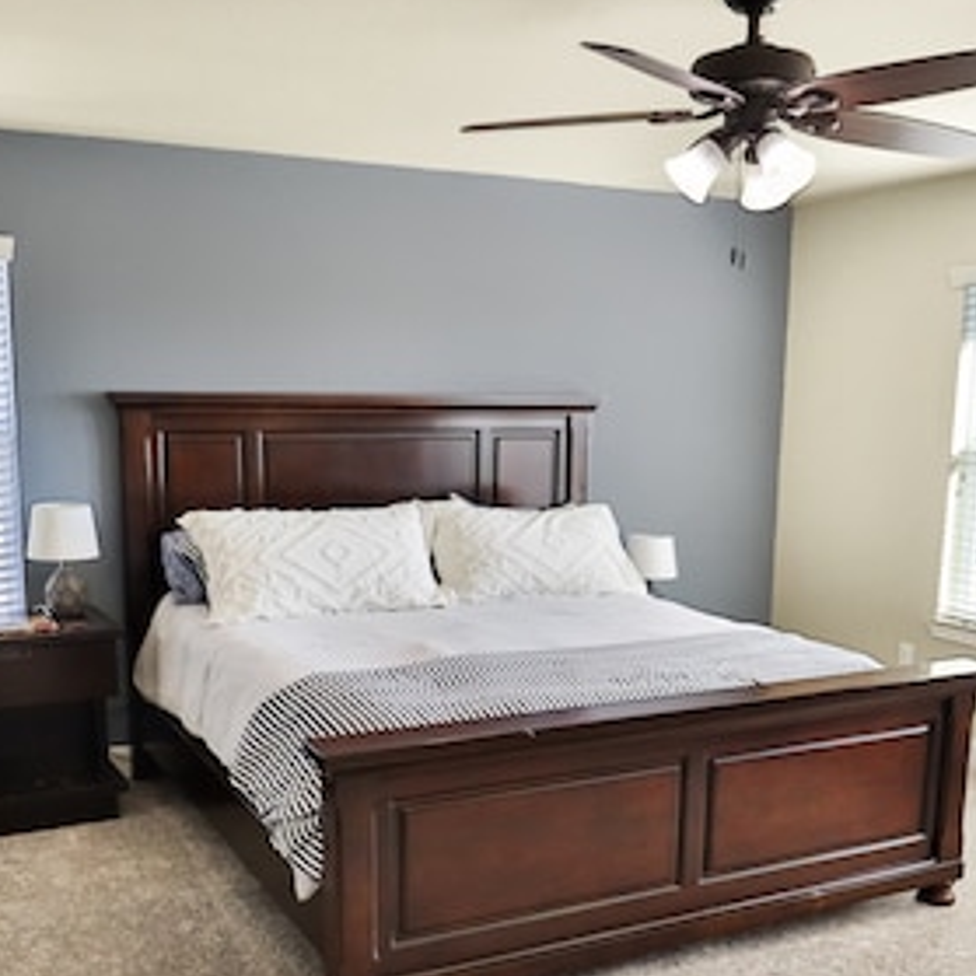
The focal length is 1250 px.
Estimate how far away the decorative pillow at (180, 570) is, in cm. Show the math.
Opposite edges: (175, 526), (195, 605)
Real size ~ 28.6 cm
Size in pixels = sqrt((195 - 175)**2 + (605 - 526)**2) = 81 px
Distance from the camera = focal length * real size / size in pixels = 1250 * 28.6 / 81 = 441.4 cm
